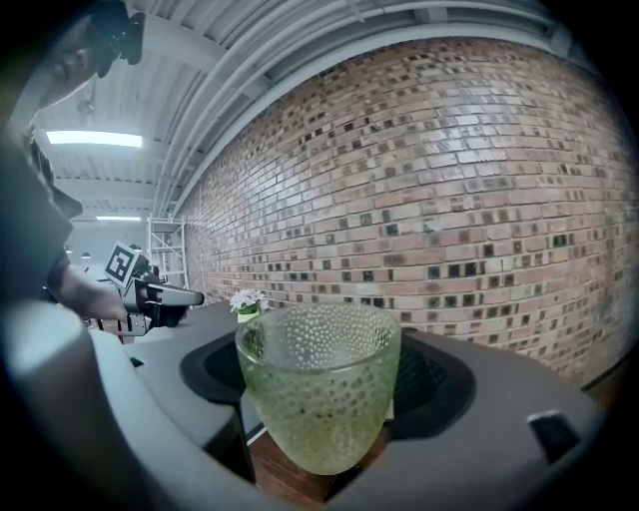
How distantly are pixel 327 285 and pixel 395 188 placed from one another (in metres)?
0.530

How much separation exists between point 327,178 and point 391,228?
385mm

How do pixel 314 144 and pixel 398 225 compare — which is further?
pixel 314 144

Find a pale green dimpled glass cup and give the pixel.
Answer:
[319,389]

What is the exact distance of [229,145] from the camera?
4.033 feet

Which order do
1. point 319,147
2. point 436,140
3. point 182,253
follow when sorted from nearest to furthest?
point 436,140, point 319,147, point 182,253

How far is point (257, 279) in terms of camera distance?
100.8 centimetres

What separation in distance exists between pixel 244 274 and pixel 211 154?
66.61 inches

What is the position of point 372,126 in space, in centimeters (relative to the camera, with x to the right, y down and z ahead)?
(24.6, -58.6, 55.3)

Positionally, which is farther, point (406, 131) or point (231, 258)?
point (231, 258)

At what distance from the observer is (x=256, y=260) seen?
100.0cm

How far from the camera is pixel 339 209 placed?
2.189ft

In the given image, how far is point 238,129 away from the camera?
44.67 inches

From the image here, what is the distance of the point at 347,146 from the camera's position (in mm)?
624

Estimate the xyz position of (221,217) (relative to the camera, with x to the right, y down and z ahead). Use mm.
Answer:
(-945, -340, 1271)

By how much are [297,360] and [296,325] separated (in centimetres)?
2.6

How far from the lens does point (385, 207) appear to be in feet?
1.851

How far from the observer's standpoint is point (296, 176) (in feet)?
2.582
